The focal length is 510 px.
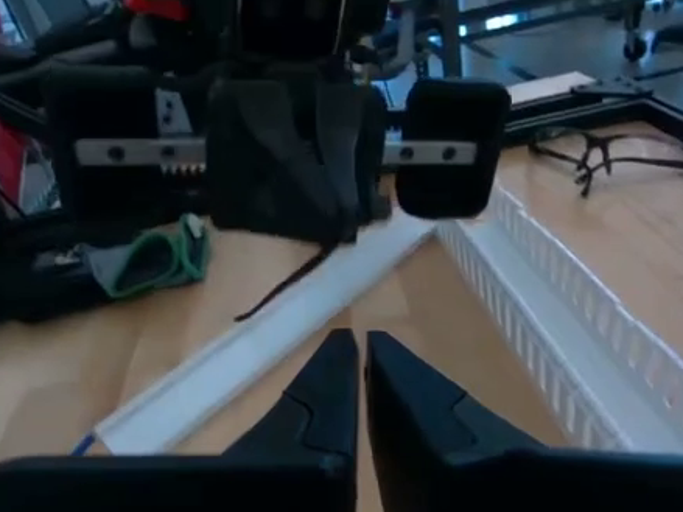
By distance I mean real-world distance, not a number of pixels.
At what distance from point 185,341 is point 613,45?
350.9 cm

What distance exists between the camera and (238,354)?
36.1 cm

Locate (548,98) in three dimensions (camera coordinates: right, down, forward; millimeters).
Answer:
(237, -181, 602)

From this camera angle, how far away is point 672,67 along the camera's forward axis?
2.658m

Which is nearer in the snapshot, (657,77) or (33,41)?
(33,41)

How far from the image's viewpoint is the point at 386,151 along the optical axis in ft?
0.719

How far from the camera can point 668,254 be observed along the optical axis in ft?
1.262

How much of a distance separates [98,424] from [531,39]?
12.398ft

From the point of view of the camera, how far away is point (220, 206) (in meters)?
0.196

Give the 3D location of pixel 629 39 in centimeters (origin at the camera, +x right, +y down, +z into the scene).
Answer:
(164.9, -124.7, 303.6)

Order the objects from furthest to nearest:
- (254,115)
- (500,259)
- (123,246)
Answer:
(123,246) → (500,259) → (254,115)

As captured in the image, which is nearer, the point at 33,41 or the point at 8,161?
the point at 33,41

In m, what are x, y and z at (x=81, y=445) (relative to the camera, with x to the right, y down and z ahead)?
(-0.172, 0.126, 0.318)

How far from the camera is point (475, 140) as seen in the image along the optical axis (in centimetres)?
22.7

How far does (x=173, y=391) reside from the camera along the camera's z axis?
1.127ft

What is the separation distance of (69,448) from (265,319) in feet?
0.527

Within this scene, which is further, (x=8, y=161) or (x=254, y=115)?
(x=8, y=161)

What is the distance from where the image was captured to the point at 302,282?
0.416m

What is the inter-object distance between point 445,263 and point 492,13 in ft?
10.087

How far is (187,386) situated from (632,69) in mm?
3191

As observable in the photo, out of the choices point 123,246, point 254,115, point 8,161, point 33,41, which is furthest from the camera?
point 8,161

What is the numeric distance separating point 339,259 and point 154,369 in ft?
0.568

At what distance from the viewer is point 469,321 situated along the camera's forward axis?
36.0 cm
